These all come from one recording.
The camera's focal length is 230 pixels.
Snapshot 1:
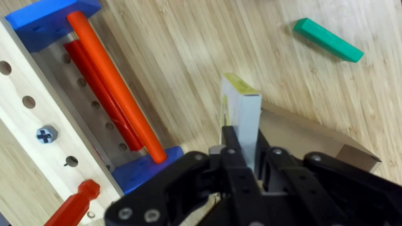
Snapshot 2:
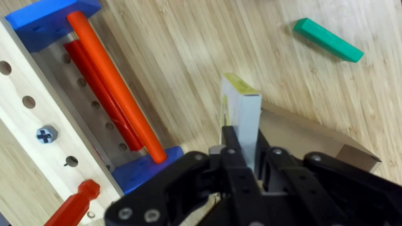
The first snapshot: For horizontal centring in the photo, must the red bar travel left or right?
Right.

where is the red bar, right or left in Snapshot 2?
Left.

